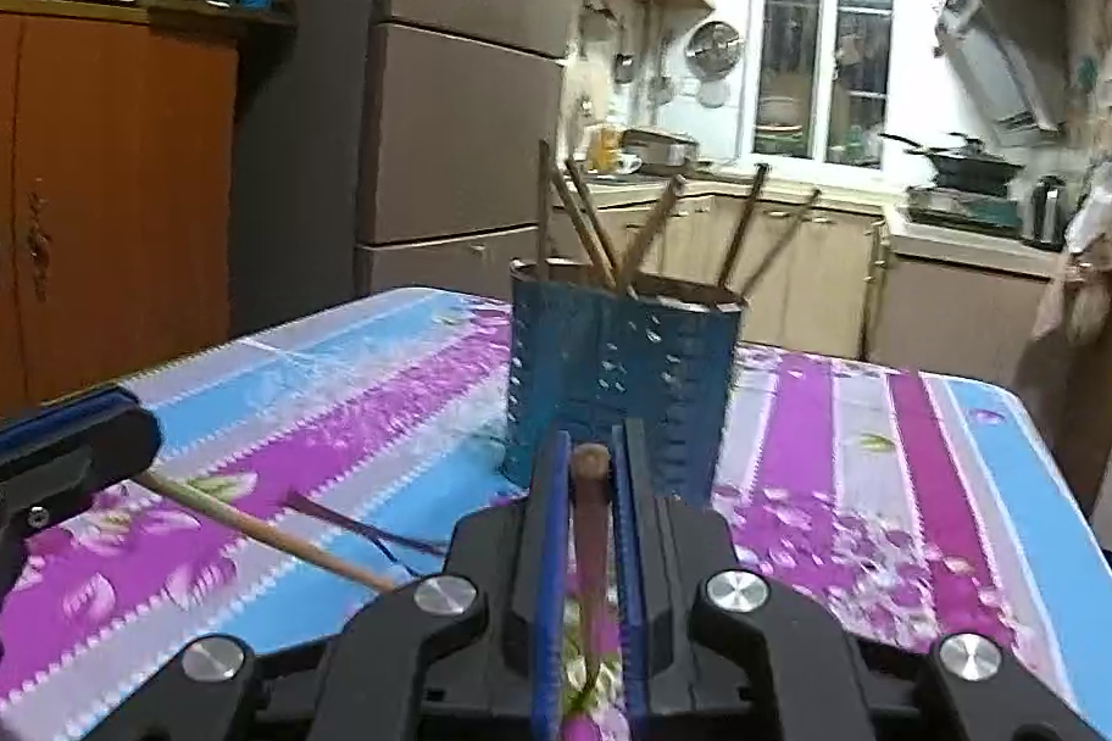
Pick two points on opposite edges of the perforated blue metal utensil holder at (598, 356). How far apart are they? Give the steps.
Physical span ≈ 13.8 cm
Edge pixels: (511, 369), (728, 395)
Span in pixels = √((728 - 511)² + (395 - 369)²) = 219 px
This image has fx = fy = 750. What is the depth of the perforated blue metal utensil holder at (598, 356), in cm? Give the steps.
Distance from the camera = focal length × physical span / span in pixels = 750 × 13.8 / 219 = 47.3 cm
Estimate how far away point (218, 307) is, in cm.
114.3
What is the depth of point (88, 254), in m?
0.89
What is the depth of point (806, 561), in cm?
40.6
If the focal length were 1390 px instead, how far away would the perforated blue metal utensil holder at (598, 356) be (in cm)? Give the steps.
Distance from the camera = focal length × physical span / span in pixels = 1390 × 13.8 / 219 = 87.6 cm
